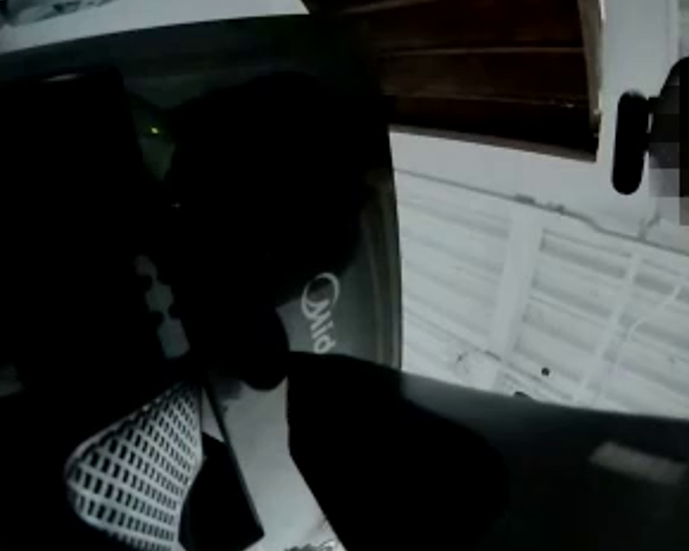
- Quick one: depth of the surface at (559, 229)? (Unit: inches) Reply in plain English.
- Relative to the camera, the surface at (559, 229) sits at a depth of 75.8in.
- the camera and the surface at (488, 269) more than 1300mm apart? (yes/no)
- Yes
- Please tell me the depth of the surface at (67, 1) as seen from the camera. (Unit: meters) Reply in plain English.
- The surface at (67, 1) has a depth from the camera of 0.605m.
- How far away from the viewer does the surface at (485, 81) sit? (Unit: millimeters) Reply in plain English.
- The surface at (485, 81) sits 1501mm from the camera.
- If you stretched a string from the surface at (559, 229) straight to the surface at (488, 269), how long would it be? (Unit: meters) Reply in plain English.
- The direct distance between the surface at (559, 229) and the surface at (488, 269) works out to 0.554m.
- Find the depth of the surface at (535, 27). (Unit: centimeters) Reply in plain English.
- In camera coordinates, the surface at (535, 27) has a depth of 111.3cm.
